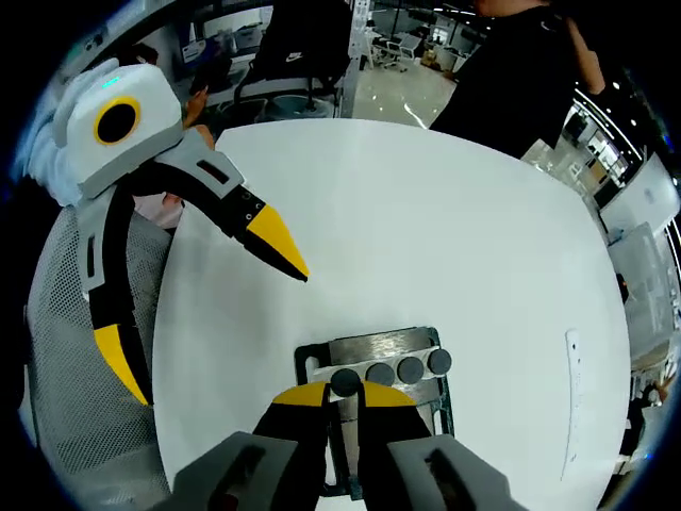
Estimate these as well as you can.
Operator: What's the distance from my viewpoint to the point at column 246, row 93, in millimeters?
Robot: 609
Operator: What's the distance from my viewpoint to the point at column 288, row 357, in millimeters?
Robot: 190
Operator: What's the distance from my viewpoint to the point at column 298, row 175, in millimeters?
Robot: 289
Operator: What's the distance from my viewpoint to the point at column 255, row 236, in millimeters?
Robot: 117
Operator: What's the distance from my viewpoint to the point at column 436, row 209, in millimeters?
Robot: 284
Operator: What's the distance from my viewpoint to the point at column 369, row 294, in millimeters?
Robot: 224
